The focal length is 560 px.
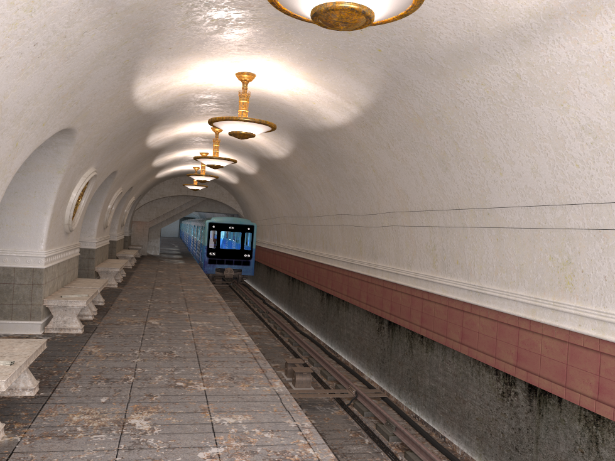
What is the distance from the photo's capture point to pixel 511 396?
6.42 metres

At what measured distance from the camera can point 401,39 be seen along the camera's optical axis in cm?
566

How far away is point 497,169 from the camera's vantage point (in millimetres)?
6160

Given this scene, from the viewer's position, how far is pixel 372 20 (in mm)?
3459

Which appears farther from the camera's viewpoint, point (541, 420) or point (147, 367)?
point (147, 367)

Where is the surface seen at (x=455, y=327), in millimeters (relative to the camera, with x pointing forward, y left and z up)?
(7549, -1996, -1313)

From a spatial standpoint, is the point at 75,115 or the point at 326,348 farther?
the point at 326,348

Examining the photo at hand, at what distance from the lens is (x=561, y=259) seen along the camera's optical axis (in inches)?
218

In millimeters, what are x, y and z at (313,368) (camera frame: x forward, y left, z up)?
(11344, -127, -2810)

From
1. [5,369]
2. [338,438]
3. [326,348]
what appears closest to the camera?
[5,369]

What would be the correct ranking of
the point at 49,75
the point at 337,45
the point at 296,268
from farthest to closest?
the point at 296,268 > the point at 337,45 > the point at 49,75

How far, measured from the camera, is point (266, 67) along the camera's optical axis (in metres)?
7.76

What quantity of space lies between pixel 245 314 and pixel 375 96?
12.3 m

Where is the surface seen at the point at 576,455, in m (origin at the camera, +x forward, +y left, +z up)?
(5.38, -2.59, -2.17)

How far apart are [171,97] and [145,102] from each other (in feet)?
1.89

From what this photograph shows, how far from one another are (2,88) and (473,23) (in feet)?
12.7

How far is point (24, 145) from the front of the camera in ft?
18.3

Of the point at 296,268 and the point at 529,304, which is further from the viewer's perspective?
the point at 296,268

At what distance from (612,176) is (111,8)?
4.38 m

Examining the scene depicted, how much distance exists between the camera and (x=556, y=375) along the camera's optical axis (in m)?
5.57

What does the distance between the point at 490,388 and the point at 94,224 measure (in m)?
10.6

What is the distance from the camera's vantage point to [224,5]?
549 cm

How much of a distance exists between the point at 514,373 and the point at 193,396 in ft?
11.6
